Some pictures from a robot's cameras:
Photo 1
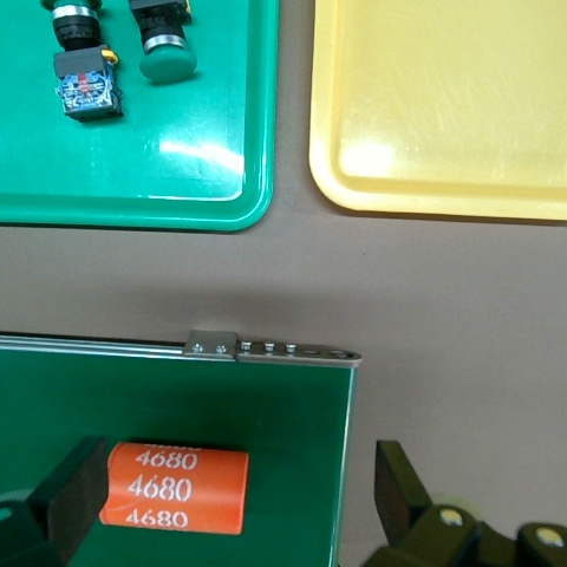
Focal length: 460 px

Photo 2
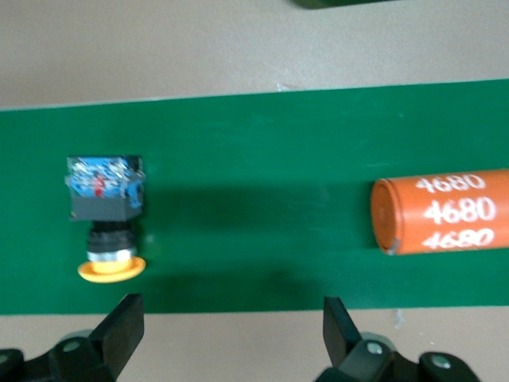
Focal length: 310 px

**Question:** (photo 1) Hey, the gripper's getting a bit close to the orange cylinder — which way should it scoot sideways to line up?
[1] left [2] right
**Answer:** 1

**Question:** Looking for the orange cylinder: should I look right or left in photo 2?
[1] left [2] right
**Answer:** 2

